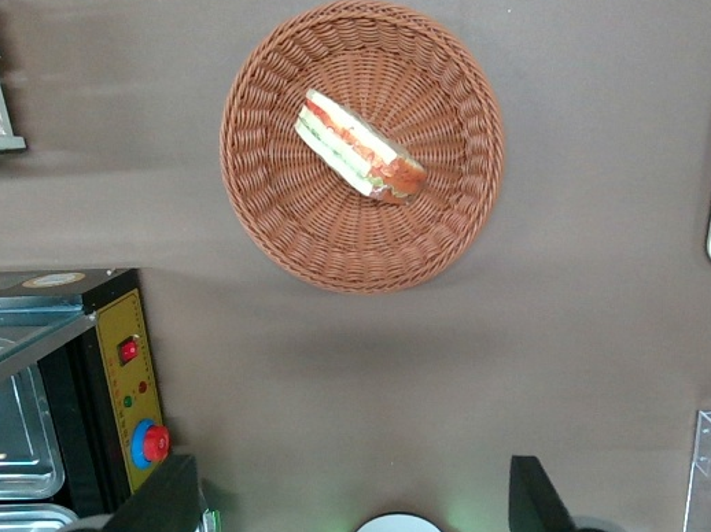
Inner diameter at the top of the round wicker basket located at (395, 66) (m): 0.272
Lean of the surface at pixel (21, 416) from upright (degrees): 80
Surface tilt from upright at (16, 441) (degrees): 85
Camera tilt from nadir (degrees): 15
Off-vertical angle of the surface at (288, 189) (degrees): 86
